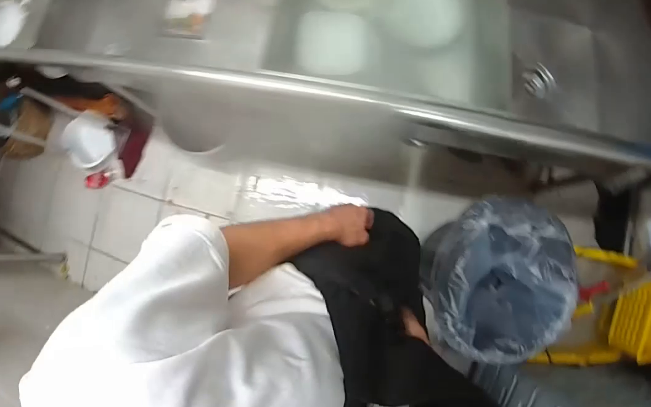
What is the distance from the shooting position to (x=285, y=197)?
142.8 centimetres

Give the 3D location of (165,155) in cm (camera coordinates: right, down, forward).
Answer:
(-64.0, -18.1, 142.5)

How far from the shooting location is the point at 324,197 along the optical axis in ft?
4.665

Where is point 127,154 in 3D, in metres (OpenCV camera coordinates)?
(-0.809, -0.184, 1.409)

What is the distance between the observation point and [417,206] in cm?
143.1

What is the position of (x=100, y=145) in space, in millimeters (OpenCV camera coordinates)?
(-939, -217, 1389)

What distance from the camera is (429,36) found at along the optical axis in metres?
0.778

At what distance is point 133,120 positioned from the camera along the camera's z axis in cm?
137.6

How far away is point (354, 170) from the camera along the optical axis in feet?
4.550

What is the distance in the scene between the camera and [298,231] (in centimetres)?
50.4

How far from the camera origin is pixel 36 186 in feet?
4.756

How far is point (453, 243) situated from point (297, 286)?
51.6cm

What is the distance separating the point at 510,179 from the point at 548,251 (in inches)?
22.76

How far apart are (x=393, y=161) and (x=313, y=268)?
909 mm

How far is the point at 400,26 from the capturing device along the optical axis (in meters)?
0.804
